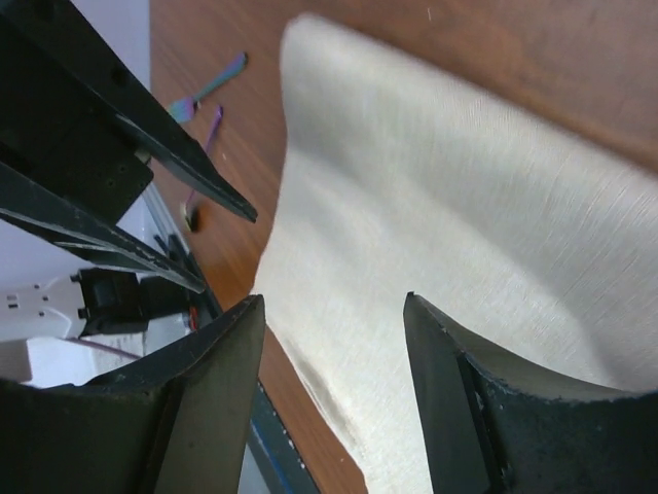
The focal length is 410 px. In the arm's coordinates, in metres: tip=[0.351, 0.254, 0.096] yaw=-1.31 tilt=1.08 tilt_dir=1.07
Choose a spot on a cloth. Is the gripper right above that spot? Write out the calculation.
Cloth: at (426, 187)
Spot straight below the gripper: (467, 269)
Offset right in the picture ≈ -0.027 m
Offset up in the picture ≈ 0.038 m
Picture right, in the arm's axes = (cos(yaw), sin(yaw)) = (cos(-1.31), sin(-1.31)) = (0.258, -0.966)
Picture up, in the arm's axes = (-sin(yaw), cos(yaw)) = (0.966, 0.258)
Move = offset right × picture right + offset up × picture up = -0.027 × (0.258, -0.966) + 0.038 × (0.966, 0.258) = (0.030, 0.036) m
Target = tip + move = (0.351, 0.254) + (0.030, 0.036) = (0.381, 0.290) m
Distance to move = √(0.030² + 0.036²) = 0.047 m
Lined up (within 0.02 m)? 0.047 ≥ 0.02, so no
